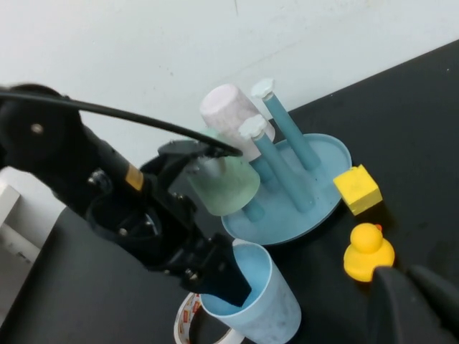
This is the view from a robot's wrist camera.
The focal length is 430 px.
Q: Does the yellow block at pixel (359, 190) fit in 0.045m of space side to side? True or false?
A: True.
